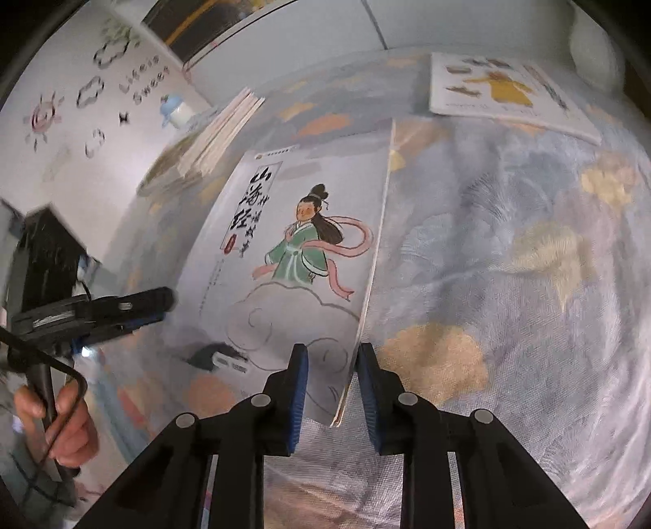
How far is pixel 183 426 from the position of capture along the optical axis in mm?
62

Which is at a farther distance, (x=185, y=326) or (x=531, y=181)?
(x=185, y=326)

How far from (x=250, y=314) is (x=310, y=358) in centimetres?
5.3

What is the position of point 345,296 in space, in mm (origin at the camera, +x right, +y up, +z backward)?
(9, -5, -132)

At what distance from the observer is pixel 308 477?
101 millimetres

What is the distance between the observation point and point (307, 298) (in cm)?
14.1

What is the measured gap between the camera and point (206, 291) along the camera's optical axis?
18.3cm

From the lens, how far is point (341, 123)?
202 millimetres

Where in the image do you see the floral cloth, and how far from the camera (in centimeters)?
[509,252], 10.3 centimeters

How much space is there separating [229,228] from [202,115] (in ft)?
1.152

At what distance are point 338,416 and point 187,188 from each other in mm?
341

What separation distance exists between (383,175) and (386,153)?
0.024 m

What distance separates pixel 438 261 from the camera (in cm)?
11.8

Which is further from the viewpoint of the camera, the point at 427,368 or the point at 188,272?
the point at 188,272

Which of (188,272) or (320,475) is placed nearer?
(320,475)

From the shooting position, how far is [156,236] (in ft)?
0.915

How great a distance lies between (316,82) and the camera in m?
0.294

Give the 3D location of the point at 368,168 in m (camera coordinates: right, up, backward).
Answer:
(0.028, 0.083, -0.161)

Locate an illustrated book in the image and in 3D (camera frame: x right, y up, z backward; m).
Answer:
(293,243), at (-0.023, 0.028, -0.161)
